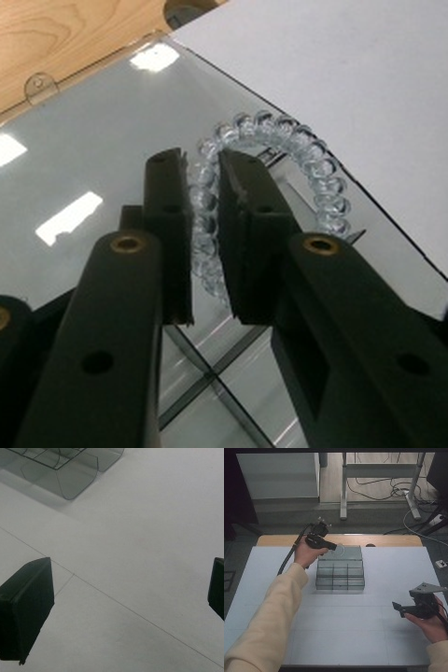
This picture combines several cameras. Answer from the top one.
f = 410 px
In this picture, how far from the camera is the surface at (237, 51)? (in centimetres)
28.5 centimetres
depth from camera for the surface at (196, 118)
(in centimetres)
25.9 centimetres
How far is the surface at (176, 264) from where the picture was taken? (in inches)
3.5 inches
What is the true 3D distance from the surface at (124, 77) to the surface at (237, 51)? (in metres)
0.084 metres
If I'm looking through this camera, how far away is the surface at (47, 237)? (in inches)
8.2 inches
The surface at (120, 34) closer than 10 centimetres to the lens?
No
